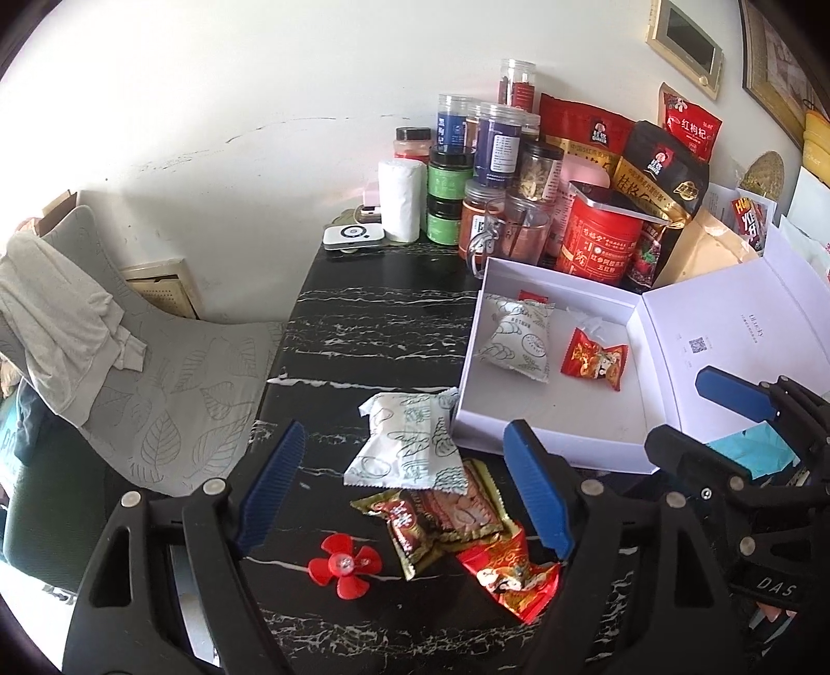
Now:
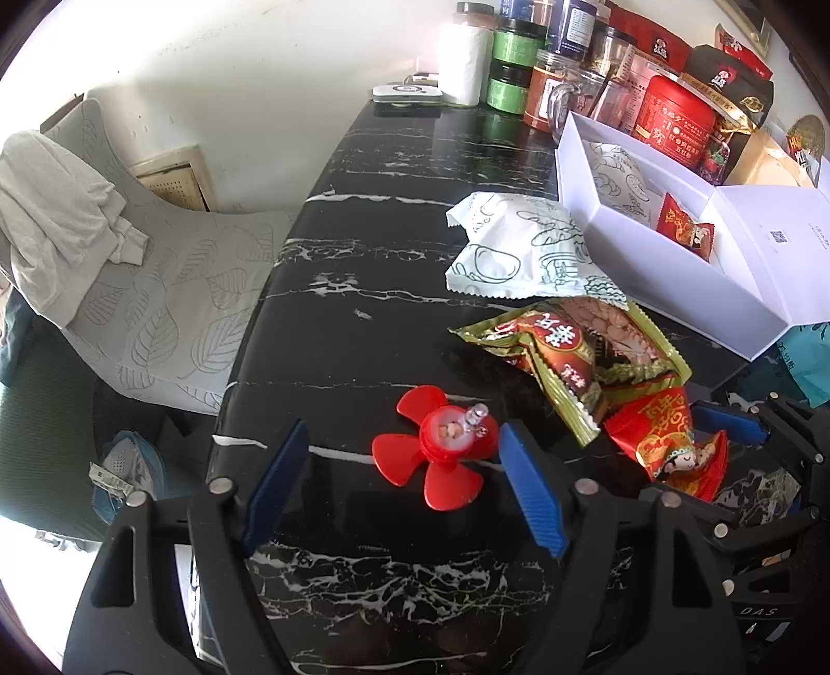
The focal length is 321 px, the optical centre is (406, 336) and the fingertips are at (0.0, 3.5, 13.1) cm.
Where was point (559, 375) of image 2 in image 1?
[399, 542]
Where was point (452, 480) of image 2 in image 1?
[351, 584]
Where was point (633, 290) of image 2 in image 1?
[498, 456]
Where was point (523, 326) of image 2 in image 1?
[385, 510]
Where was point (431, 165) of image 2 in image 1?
[361, 340]
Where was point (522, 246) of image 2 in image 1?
[391, 457]
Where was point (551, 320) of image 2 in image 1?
[402, 508]
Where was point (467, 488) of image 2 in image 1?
[359, 589]
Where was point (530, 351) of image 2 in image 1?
[388, 525]
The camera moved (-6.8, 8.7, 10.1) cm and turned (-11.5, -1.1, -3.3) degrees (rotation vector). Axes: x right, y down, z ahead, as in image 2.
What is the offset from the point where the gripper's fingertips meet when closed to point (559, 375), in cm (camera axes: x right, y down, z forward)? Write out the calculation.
In image 1: (399, 542)
Lens distortion: too large to triangulate
Depth ~ 11.4 cm
Right of the camera ~ 5.9 cm
Down from the camera ~ 1.5 cm
Offset = (right, down, depth) - fingertips = (5.9, 1.5, 11.4) - (0.0, 3.5, 13.1) = (5.9, -2.0, -1.7) cm
Between the fingers? no
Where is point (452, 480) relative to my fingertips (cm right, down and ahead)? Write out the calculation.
In image 1: (351, 584)
Lens distortion: too large to triangulate
Depth ~ 12.5 cm
Right of the camera ~ 1.9 cm
Down from the camera ~ 6.1 cm
Offset = (right, down, depth) - fingertips = (1.9, 6.1, 12.5) - (0.0, 3.5, 13.1) = (1.9, 2.6, -0.6) cm
Between the fingers? no
